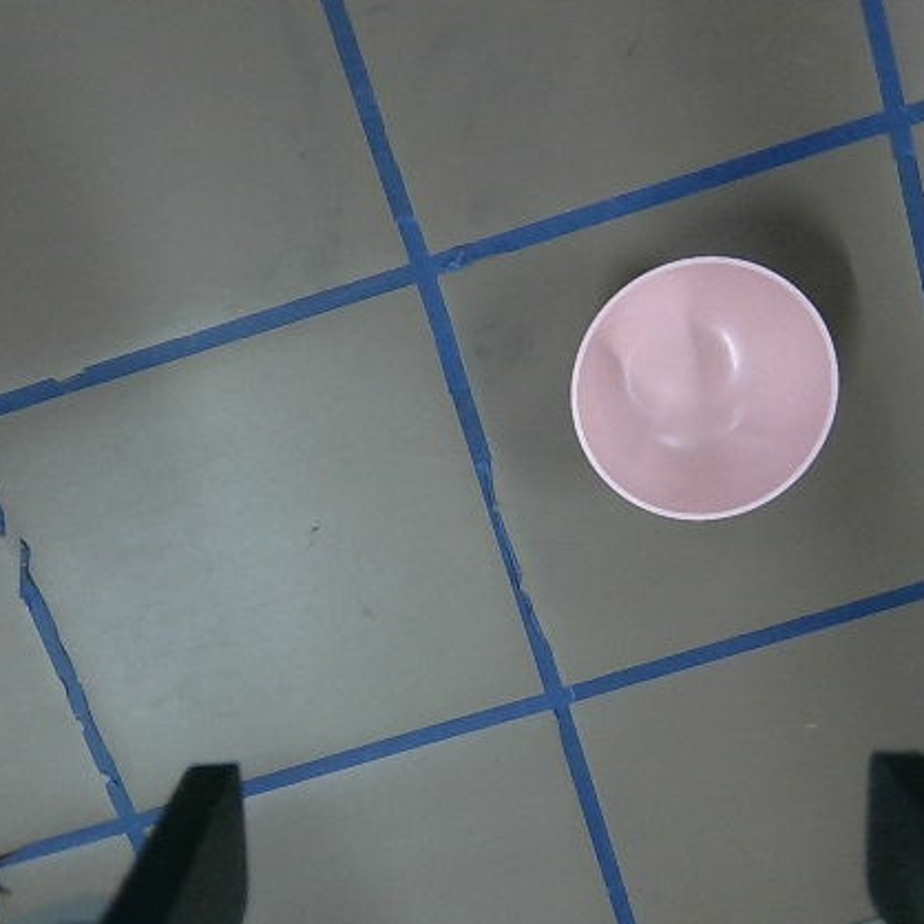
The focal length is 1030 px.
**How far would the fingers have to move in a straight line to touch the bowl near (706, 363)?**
37.2 cm

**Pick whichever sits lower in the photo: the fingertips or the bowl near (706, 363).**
the fingertips

